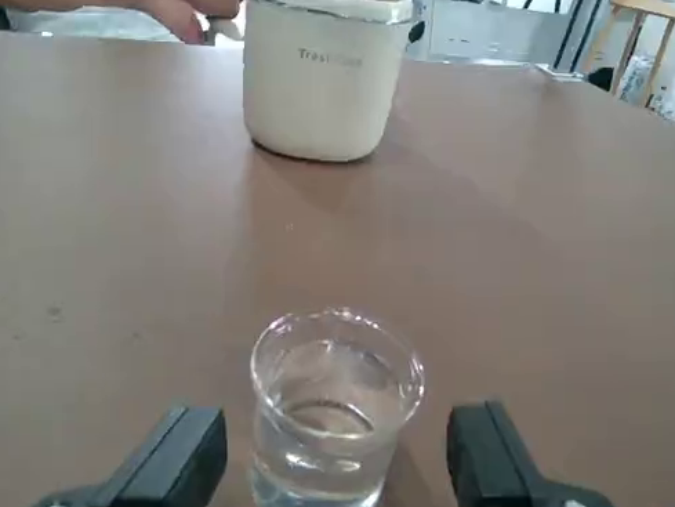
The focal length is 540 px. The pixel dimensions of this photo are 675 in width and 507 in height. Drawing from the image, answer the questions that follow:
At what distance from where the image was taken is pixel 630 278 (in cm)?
38.2

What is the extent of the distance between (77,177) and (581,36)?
0.82 m

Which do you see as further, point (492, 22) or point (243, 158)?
point (492, 22)

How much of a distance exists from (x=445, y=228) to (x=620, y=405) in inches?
6.87

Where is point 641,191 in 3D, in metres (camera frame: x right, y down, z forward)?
(0.307, -0.063, 0.516)

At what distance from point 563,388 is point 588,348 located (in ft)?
0.14

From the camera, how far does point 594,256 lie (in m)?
0.40

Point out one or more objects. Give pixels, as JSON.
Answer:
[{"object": "measuring cup", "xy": [331, 427]}]

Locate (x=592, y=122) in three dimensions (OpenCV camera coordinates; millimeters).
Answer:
(336, -173, 675)

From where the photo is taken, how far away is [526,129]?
0.61 m

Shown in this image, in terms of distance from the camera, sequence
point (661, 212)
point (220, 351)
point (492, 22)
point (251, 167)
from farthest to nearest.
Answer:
point (492, 22)
point (661, 212)
point (251, 167)
point (220, 351)

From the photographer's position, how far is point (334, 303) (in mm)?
317

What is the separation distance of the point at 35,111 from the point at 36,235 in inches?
7.34

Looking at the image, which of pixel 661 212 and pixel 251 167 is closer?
pixel 251 167

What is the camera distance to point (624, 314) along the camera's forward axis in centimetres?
34.6

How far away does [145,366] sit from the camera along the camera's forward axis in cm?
26.1

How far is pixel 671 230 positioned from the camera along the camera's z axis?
18.00 inches

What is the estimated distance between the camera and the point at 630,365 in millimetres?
306
